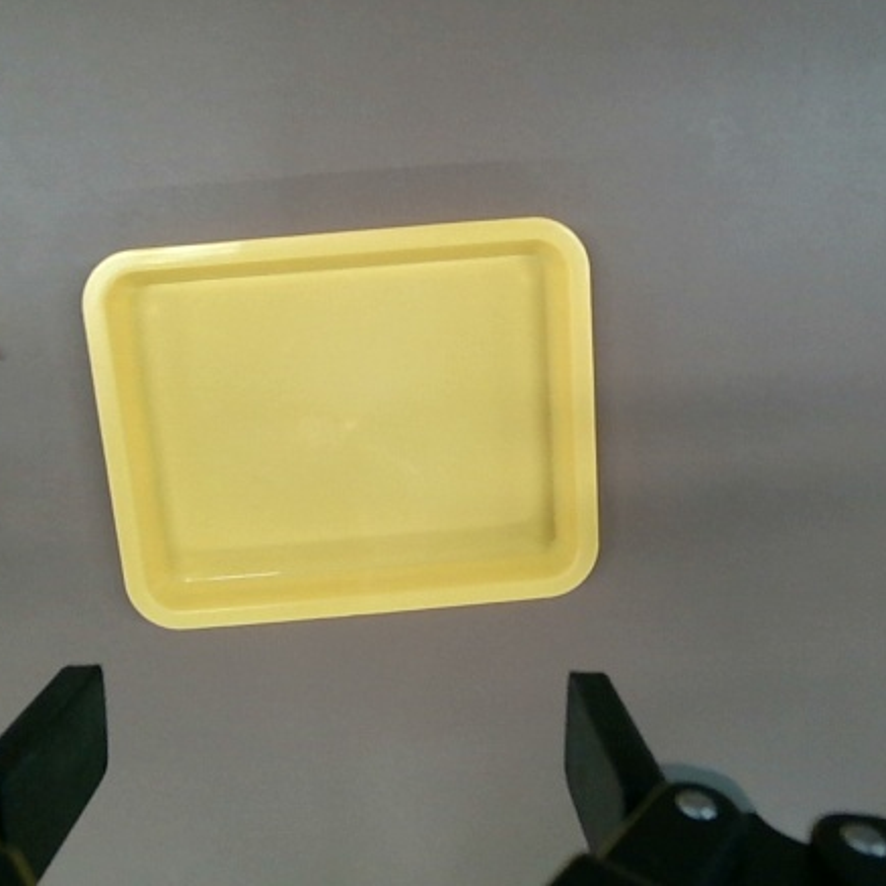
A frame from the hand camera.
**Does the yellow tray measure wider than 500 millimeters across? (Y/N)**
N.

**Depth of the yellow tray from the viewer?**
It's roughly 559 millimeters from the lens.

